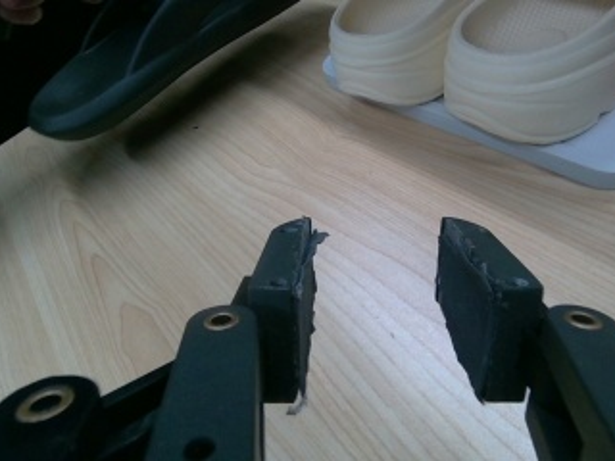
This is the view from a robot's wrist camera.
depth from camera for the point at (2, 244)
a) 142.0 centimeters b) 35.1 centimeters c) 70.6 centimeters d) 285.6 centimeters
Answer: b
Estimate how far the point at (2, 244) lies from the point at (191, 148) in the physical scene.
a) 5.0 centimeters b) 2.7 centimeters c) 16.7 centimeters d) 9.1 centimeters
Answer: c
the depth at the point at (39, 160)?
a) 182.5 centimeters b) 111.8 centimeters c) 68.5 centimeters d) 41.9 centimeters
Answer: d
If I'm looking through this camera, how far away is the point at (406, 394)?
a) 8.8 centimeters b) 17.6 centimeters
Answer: b
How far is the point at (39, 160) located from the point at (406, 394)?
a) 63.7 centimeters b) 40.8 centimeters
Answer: b
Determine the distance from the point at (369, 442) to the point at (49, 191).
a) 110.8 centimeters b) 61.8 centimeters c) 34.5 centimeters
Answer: c
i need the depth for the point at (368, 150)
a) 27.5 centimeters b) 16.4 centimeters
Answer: a
